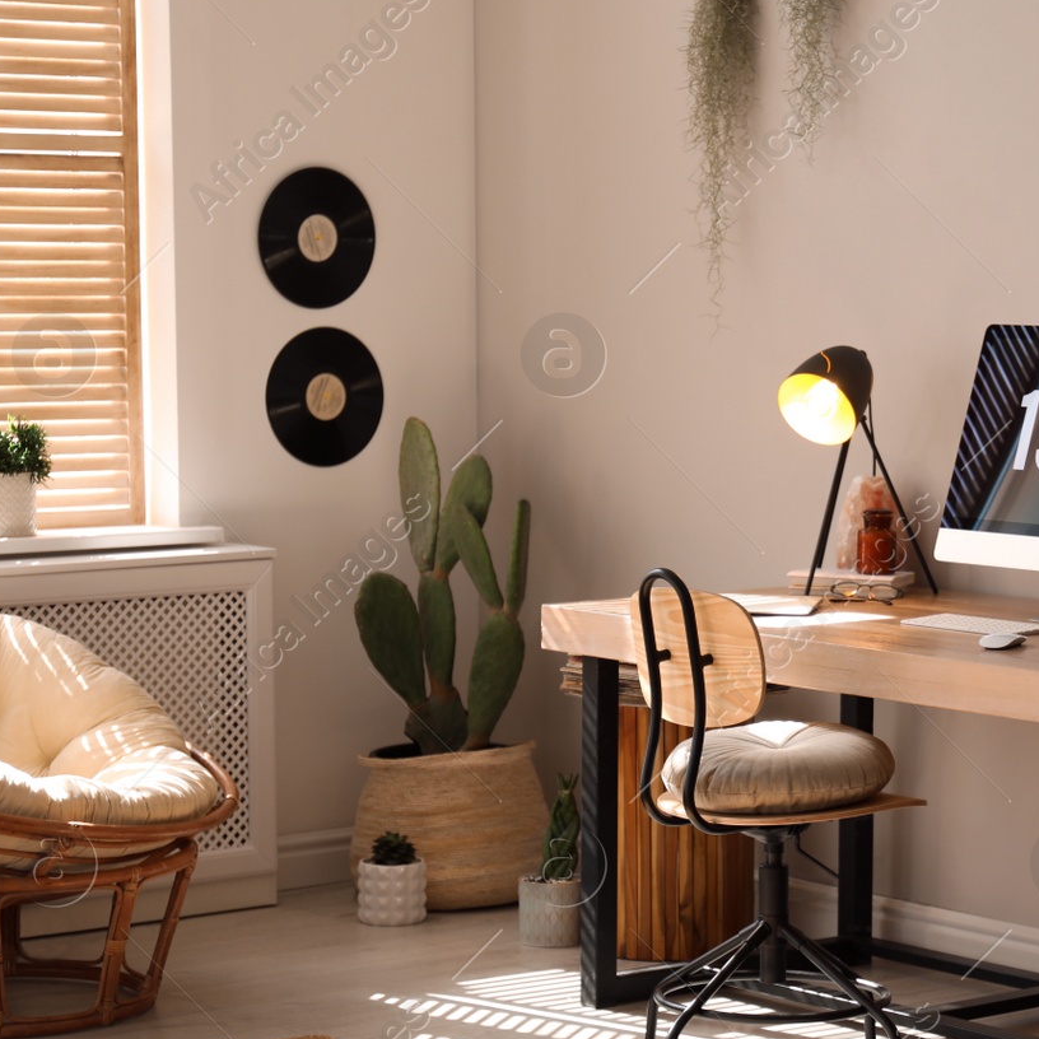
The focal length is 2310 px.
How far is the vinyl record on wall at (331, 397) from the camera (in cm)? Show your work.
Edge pixels: (324, 327), (324, 467)
Real span ≈ 33.6 cm
Span in the image = 467 − 327 = 140 px
Distance from the camera = focal length × real span / span in the image = 2310 × 33.6 / 140 = 554.4 cm
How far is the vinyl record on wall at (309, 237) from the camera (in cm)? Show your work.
Edge pixels: (316, 167), (316, 308)
Real span ≈ 33.8 cm
Span in the image = 308 − 167 = 141 px
Distance from the camera = focal length × real span / span in the image = 2310 × 33.8 / 141 = 553.7 cm
